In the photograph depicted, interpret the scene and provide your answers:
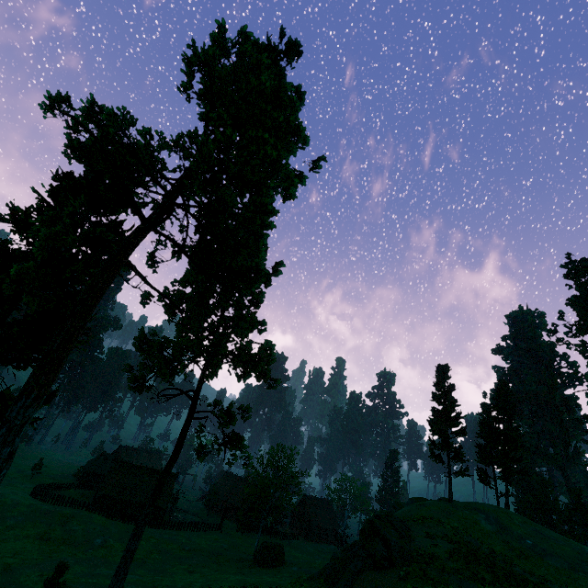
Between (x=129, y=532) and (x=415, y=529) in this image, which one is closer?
(x=415, y=529)

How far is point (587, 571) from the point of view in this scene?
25.8 m

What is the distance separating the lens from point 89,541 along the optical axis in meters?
34.9

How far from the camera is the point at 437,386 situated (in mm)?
39906

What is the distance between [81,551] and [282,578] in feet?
74.5

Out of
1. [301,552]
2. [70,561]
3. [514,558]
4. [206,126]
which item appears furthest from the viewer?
[301,552]

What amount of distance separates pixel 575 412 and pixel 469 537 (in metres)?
64.6

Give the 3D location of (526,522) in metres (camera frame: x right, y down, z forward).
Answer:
(25.62, 25.12, 32.34)

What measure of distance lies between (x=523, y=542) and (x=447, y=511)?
655 centimetres

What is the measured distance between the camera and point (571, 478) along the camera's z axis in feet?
255

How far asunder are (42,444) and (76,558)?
2599 inches

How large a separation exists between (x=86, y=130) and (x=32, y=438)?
86.3m

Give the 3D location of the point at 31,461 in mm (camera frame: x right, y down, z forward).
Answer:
(-59107, 37783, 66250)

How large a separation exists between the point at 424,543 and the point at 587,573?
15.8 meters

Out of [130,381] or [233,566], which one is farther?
[233,566]

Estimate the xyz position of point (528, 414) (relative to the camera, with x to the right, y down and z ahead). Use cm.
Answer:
(5779, 2974, 7238)

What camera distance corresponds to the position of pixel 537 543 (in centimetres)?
2881

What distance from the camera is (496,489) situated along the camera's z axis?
43906 millimetres

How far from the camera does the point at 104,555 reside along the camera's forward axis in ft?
111

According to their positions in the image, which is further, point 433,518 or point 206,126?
point 433,518

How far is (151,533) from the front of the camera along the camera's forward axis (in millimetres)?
42906

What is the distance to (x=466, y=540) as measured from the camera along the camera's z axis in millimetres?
26875

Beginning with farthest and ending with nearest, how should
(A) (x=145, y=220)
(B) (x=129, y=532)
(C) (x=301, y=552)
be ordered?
(C) (x=301, y=552), (B) (x=129, y=532), (A) (x=145, y=220)
